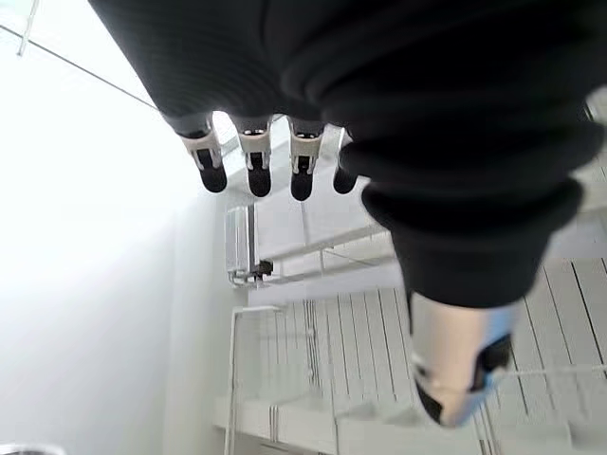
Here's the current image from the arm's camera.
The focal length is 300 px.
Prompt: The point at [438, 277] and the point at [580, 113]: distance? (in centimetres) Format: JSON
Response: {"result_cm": 4.5}

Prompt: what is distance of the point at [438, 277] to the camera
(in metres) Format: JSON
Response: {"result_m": 0.074}

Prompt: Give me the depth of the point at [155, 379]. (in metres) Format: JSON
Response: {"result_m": 1.391}

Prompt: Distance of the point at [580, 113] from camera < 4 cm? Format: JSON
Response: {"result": false}

